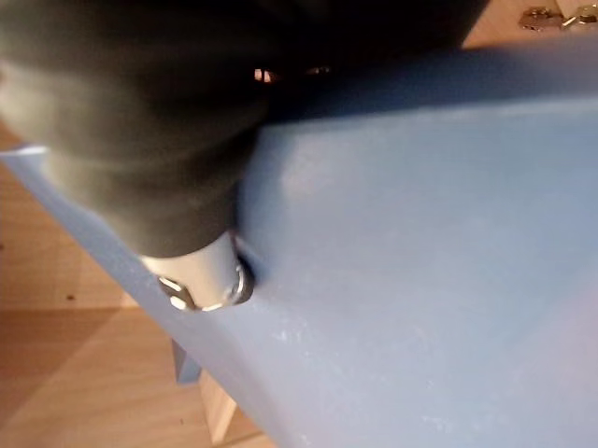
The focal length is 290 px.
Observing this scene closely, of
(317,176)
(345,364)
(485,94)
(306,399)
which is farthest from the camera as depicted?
(306,399)

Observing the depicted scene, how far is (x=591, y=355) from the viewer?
4.9 centimetres

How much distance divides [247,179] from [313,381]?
3.51 inches

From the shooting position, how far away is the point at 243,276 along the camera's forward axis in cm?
10.1

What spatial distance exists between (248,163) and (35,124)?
0.043 meters

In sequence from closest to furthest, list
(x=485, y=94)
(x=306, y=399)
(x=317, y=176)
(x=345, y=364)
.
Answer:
1. (x=485, y=94)
2. (x=317, y=176)
3. (x=345, y=364)
4. (x=306, y=399)

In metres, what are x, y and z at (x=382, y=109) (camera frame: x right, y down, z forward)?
(0.016, -0.021, 0.048)

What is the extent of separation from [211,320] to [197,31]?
126mm

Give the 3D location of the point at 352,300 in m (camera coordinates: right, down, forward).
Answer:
(0.018, 0.016, 0.077)

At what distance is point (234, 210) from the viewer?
85 mm

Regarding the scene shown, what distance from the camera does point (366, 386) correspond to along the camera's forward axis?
0.324 ft

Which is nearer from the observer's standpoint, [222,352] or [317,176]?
[317,176]

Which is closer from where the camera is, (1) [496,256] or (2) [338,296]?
(1) [496,256]

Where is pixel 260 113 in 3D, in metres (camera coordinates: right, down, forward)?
(-0.005, -0.027, 0.063)

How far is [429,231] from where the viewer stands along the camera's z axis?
0.177 feet

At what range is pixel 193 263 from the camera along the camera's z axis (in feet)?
0.282

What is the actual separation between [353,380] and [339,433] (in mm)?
60

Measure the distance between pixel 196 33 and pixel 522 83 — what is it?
0.051 m

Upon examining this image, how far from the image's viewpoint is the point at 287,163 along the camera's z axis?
0.064 m

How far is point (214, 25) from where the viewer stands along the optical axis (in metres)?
0.053

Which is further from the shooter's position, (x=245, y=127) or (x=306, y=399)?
(x=306, y=399)

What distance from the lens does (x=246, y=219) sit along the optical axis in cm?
8.5

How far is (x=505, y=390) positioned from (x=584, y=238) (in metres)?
0.043
